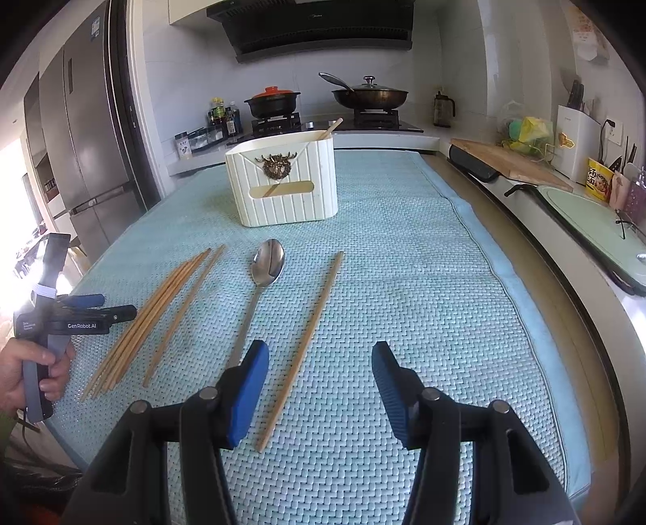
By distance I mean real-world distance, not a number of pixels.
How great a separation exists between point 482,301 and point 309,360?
0.19 metres

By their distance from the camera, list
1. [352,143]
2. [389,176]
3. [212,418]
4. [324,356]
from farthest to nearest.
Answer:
[352,143]
[389,176]
[324,356]
[212,418]

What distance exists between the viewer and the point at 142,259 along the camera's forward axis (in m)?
0.36

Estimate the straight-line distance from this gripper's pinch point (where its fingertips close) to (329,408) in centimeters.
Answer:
6.8

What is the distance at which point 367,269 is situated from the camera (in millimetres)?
280

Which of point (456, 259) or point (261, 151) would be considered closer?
point (456, 259)

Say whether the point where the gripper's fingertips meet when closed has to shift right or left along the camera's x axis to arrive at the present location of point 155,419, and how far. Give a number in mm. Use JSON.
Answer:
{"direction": "left", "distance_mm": 57}

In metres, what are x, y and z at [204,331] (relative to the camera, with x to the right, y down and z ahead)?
(-0.116, 0.053, 0.228)

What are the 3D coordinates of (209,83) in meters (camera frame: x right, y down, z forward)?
(-0.605, -1.083, 0.948)

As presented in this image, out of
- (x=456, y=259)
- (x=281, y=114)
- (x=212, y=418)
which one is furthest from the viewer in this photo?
(x=281, y=114)

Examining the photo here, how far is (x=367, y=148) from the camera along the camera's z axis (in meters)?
0.72

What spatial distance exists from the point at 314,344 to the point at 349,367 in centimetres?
3.8

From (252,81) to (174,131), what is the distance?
554mm

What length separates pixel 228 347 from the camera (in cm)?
21.5

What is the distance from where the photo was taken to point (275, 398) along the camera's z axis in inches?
6.79

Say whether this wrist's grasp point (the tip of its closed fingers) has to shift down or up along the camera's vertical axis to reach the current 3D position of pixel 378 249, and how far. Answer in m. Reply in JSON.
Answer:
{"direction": "up", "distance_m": 0.075}

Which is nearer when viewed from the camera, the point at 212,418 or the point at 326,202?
the point at 212,418

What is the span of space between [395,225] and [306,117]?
1133 mm

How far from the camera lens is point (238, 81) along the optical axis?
99.1cm

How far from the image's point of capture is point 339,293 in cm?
25.5

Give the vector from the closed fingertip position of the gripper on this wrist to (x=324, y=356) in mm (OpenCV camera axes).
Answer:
(3, 28, 71)

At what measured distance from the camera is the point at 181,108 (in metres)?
0.79

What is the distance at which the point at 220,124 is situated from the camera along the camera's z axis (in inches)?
40.95

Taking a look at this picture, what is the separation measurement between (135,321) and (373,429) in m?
0.29

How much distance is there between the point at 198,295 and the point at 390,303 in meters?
0.22

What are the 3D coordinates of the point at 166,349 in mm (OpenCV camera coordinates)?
(-157, 73, 213)

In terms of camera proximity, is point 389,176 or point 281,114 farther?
point 281,114
